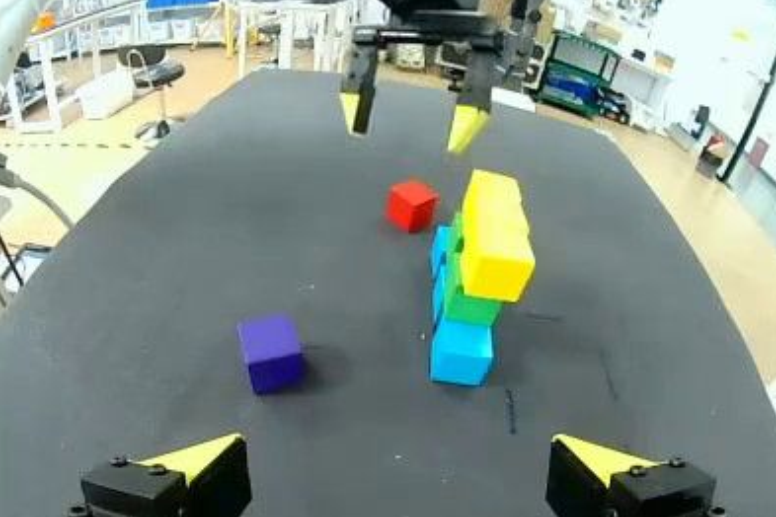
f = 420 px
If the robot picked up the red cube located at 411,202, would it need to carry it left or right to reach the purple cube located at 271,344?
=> Left
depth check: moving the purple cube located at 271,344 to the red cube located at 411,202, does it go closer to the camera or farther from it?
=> Farther
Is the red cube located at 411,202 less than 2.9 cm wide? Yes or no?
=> No
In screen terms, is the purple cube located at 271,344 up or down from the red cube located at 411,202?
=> Down
